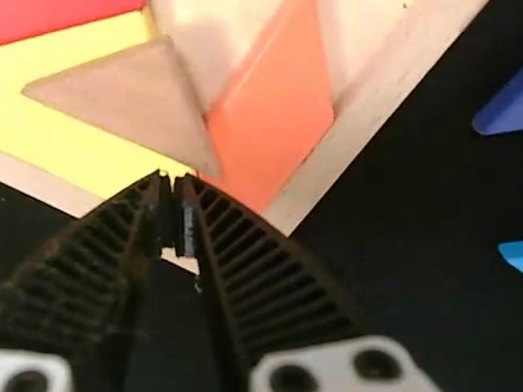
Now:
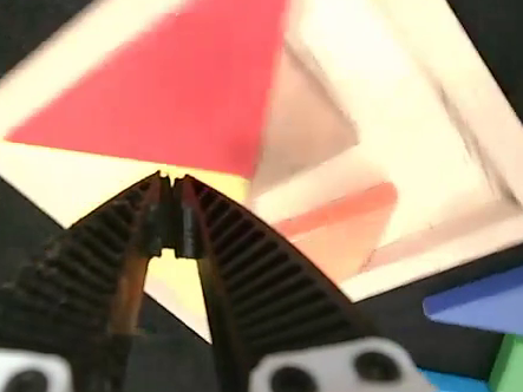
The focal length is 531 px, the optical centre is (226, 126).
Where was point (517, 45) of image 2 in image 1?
out of view
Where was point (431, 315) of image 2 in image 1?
[483, 131]
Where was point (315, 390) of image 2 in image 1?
on the gripper
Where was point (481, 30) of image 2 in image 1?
out of view
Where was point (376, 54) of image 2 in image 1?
out of view
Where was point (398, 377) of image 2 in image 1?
on the gripper
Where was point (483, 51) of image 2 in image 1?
out of view
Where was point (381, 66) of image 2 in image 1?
out of view
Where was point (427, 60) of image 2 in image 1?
out of view
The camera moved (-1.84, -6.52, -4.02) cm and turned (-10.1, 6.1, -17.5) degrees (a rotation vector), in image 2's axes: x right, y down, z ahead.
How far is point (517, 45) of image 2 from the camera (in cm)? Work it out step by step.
Match in image 1: out of view, so can't triangulate
Depth ≈ 12.4 cm
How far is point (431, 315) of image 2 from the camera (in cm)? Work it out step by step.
Match in image 1: (483, 131)
Lens distortion: small
With the camera's turn undone = (483, 131) rotated by (10.1, -6.1, 17.5) degrees = (419, 106)
Disparity in y = 106 - 315 = -209 px
Pixels from centre = 106 - 126 = -20 px
Depth = (focal length * move down - pixels from centre * move ahead) / disparity = (531 * (-6.52) - (-20) * (-4.02)) / (-209) = (-3462.12 - 80.4) / (-209) = -3542.52 / (-209) = 16.9 cm
